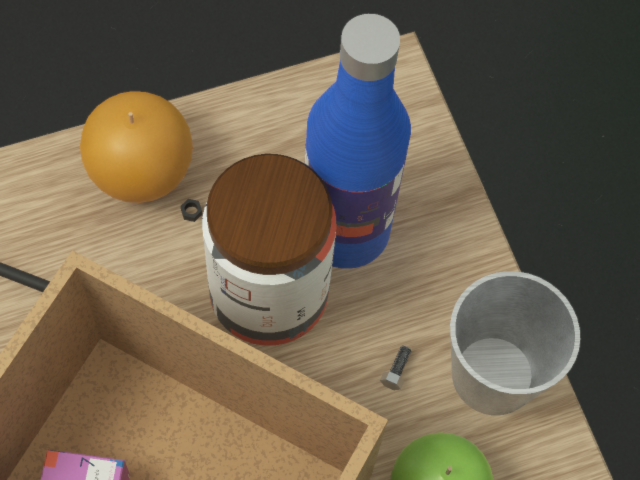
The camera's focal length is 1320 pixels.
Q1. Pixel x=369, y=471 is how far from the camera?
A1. 775 millimetres

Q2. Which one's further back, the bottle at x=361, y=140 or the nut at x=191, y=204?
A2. the nut

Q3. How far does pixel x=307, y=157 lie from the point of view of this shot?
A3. 774 millimetres

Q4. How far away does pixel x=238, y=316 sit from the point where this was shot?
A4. 806 millimetres

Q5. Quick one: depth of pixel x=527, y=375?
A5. 841 millimetres

